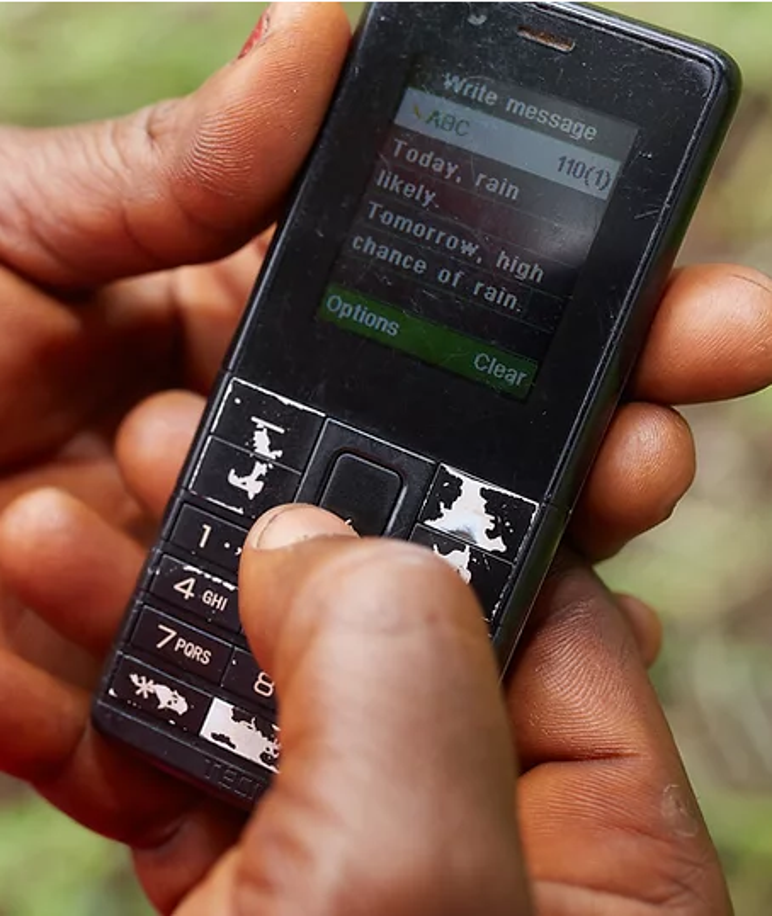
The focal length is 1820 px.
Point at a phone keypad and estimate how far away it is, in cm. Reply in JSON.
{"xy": [203, 559], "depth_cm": 24.2}
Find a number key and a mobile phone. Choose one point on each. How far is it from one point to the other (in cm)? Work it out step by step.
Number key: at (181, 644), depth ≈ 24.1 cm
Mobile phone: at (427, 337), depth ≈ 24.0 cm
Difference across the image ≈ 5.2 cm
Depth difference = 24.1 - 24.0 = 0.1 cm
Distance = sqrt(difference across the image^2 + depth difference^2) = sqrt(5.2^2 + 0.1^2) = 5.2 cm
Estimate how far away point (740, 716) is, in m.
0.31
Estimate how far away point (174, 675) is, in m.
0.24
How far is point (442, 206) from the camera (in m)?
0.24
